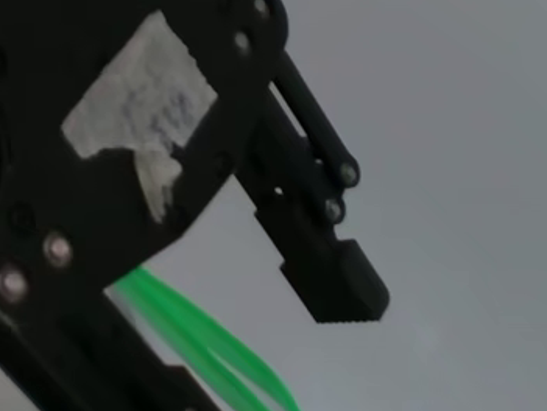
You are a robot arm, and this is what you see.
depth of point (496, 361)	43.5 centimeters.
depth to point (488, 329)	43.8 centimeters.
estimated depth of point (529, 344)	42.7 centimeters.
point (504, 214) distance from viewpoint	44.2 centimeters.
